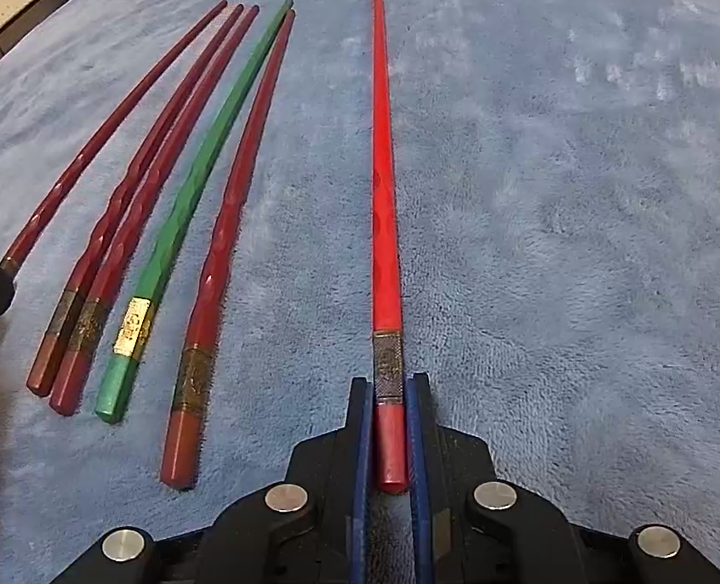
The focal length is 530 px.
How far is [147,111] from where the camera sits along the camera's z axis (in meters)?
0.23

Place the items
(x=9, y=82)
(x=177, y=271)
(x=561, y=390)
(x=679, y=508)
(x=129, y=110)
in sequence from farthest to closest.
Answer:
(x=9, y=82), (x=129, y=110), (x=177, y=271), (x=561, y=390), (x=679, y=508)

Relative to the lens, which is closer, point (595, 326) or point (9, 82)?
point (595, 326)

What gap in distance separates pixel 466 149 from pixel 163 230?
106mm

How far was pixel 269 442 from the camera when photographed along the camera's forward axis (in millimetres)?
128

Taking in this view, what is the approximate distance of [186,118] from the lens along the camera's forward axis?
21.0cm

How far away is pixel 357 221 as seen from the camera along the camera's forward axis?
0.16 meters

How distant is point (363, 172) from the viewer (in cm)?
17.3

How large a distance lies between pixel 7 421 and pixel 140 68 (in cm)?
20.0

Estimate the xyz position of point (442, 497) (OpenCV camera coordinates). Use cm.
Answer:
(1.2, 3.2, 7.7)

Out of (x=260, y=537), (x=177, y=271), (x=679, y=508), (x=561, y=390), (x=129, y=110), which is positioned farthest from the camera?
(x=129, y=110)

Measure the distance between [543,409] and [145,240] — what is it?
0.14 metres

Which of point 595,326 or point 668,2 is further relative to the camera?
point 668,2

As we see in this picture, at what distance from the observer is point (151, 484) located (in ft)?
0.41

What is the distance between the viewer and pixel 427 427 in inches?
3.80

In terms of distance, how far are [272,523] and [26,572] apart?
4.31 inches

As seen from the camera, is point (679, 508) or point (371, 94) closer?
point (679, 508)

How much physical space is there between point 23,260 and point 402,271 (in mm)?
159

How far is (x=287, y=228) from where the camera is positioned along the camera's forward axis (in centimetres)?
16.6

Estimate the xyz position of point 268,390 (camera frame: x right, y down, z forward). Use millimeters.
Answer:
(-24, 26, 136)

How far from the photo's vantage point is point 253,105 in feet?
0.67

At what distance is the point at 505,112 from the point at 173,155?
0.425 feet

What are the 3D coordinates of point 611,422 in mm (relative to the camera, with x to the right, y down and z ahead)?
(59, 31, 112)
